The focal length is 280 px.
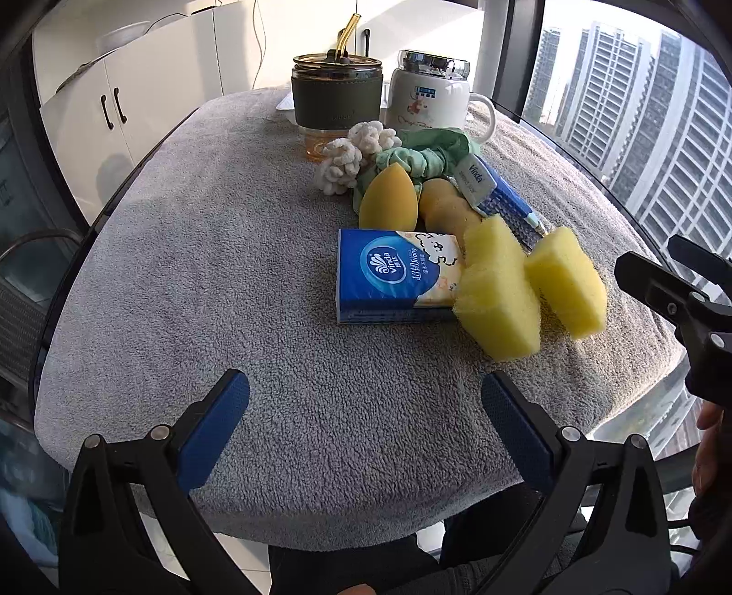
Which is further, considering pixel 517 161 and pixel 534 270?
pixel 517 161

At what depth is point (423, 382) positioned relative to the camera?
145mm

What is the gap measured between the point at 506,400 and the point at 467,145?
18.8 cm

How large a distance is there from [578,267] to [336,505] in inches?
7.67

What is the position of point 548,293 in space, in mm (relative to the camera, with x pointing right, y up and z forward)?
(115, -1, 150)

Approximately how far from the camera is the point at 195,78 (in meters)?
0.524

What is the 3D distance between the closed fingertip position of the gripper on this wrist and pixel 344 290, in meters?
0.043

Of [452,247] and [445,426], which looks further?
[452,247]

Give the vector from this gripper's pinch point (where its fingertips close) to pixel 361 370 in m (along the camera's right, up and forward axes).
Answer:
(-0.001, -0.008, 0.019)

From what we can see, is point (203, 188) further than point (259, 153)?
No

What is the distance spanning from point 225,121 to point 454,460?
0.583 m

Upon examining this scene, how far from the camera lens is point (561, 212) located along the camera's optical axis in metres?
0.245

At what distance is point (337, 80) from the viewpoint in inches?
7.85

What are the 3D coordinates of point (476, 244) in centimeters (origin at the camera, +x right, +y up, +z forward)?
(6.4, 2.7, 15.0)

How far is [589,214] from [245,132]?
1.617 ft

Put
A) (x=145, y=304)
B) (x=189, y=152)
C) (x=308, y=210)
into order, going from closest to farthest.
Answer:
(x=145, y=304), (x=308, y=210), (x=189, y=152)

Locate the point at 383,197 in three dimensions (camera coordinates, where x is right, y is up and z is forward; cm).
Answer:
(1.3, 6.3, 18.1)

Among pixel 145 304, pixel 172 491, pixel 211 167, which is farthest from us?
pixel 211 167

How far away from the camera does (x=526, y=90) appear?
24.65 inches

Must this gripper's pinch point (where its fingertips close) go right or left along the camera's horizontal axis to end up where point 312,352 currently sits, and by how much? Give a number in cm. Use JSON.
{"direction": "left", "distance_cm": 2.9}

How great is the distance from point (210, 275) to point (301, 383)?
0.111 m

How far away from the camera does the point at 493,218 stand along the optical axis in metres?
0.158

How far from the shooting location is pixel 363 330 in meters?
0.164

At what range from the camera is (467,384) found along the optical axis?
14.3 centimetres

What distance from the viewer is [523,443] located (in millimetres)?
71

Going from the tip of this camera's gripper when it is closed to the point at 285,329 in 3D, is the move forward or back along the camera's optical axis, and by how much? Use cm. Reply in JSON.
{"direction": "forward", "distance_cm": 3.3}

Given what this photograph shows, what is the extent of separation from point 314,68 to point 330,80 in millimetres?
21
